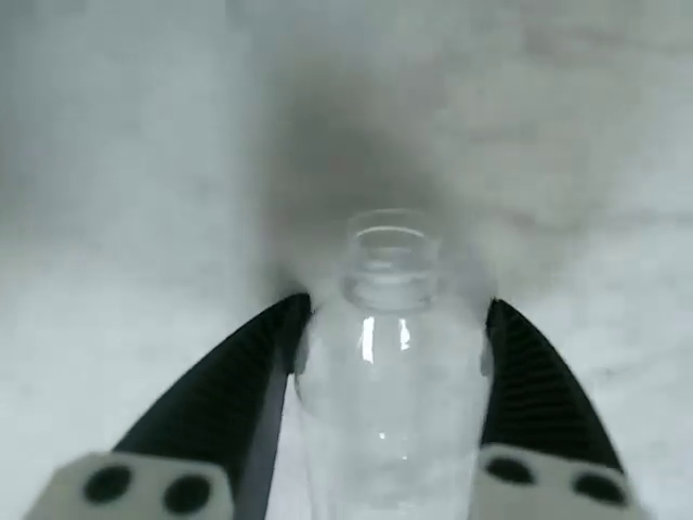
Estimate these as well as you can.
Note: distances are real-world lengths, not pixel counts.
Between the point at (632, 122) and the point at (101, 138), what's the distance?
129 millimeters

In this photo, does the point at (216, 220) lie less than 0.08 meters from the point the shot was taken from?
nope

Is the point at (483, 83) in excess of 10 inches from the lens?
nope

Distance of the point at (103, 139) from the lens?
121 millimeters

